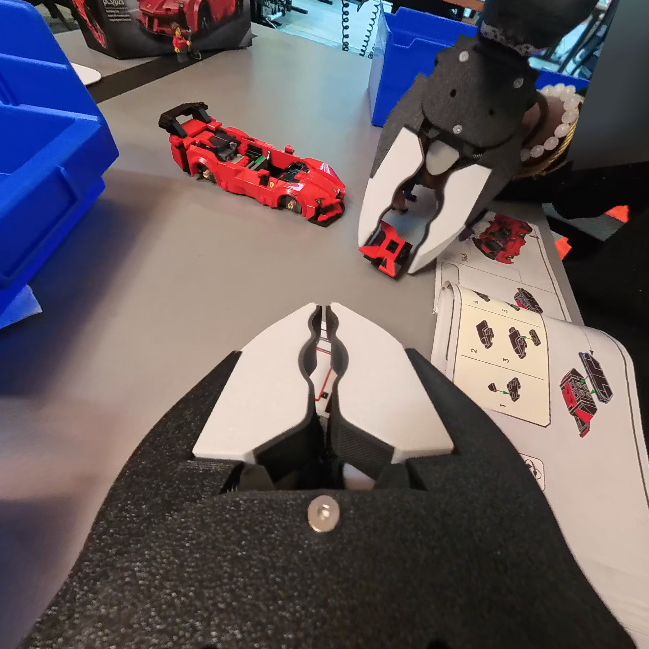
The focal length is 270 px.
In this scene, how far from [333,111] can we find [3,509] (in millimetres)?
539

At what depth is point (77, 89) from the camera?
0.180 metres

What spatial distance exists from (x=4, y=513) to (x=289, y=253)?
0.216 meters

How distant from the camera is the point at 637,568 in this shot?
0.453ft

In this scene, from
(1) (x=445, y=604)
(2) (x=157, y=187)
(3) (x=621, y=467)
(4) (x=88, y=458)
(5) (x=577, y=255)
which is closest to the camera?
(1) (x=445, y=604)

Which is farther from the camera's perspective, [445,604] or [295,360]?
[295,360]

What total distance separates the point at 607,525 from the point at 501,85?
27.2cm

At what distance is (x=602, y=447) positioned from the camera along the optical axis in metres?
0.161

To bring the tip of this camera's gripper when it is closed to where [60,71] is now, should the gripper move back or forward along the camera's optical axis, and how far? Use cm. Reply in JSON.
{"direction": "forward", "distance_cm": 2.9}

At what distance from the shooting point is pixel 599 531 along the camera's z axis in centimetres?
14.3

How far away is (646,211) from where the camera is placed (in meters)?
0.251

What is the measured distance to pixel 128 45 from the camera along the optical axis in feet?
1.303

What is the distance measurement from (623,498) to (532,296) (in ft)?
0.533

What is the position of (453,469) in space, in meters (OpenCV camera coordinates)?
(0.029, 0.032, 0.060)

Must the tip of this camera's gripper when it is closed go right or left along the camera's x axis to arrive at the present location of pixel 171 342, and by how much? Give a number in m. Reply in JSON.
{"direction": "left", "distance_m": 0.097}

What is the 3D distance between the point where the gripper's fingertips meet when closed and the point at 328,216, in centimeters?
15.1

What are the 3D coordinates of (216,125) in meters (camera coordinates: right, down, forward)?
(-0.109, -0.201, 0.274)

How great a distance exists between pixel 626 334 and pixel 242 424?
1.039 ft

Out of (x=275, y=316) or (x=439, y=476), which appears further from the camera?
(x=275, y=316)

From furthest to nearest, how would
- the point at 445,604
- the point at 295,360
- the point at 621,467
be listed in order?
the point at 621,467, the point at 295,360, the point at 445,604

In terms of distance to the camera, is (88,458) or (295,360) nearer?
(295,360)

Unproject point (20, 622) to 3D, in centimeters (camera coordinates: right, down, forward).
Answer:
(-11.4, 11.2, 10.2)

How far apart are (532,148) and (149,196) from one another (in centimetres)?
35.0

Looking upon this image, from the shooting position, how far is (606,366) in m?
0.182

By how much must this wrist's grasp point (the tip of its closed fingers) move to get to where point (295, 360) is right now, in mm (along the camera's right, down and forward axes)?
(-9, 21, -53)

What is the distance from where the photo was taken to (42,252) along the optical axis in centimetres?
17.3

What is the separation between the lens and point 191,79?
40.5 cm
